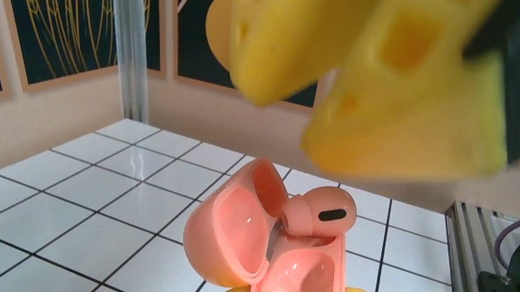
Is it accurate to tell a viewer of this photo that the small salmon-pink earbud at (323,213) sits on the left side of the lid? no
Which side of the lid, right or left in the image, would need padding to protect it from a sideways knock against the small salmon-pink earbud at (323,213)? right
